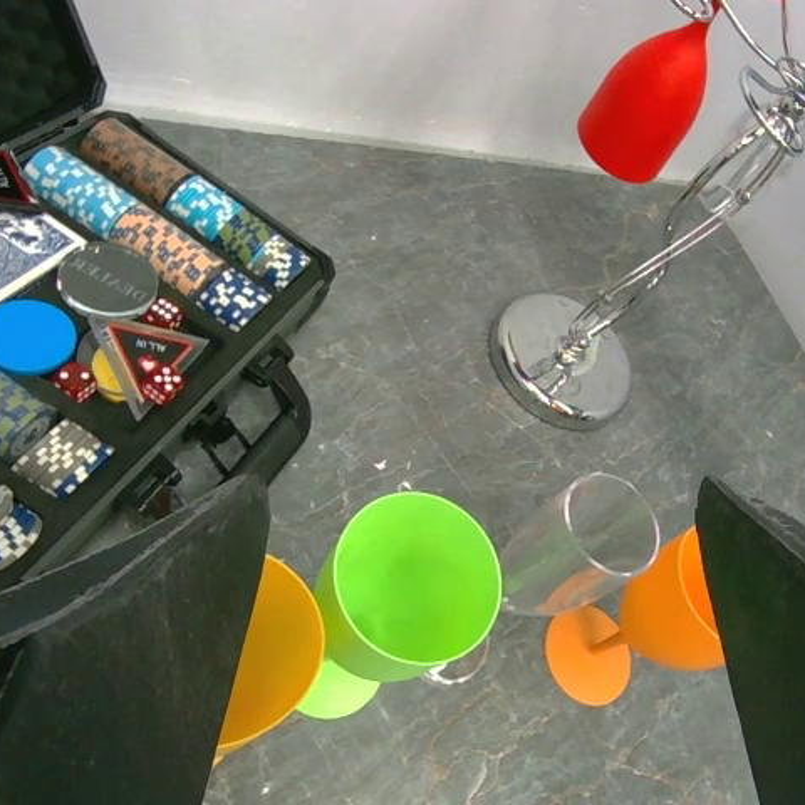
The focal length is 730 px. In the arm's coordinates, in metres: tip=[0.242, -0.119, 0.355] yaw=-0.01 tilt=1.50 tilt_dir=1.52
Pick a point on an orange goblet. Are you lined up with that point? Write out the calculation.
Orange goblet: pixel (664, 628)
Where the gripper would land if lowered vertically: (292, 695)
Error right in the image ≈ 0.213 m
Error up in the image ≈ 0.063 m
Image right, in the arm's axes = (cos(yaw), sin(yaw)) = (cos(-0.01), sin(-0.01)) = (1.000, -0.010)
Image up, in the arm's axes = (-sin(yaw), cos(yaw)) = (0.010, 1.000)
Move = error right · image right + error up · image up = 0.213 · (1.000, -0.010) + 0.063 · (0.010, 1.000) = (0.214, 0.061) m
Target = tip + move = (0.242, -0.119) + (0.214, 0.061) = (0.456, -0.058) m
Distance to move = √(0.214² + 0.061²) = 0.223 m
Lined up (within 0.02 m)? 0.223 ≥ 0.02, so no
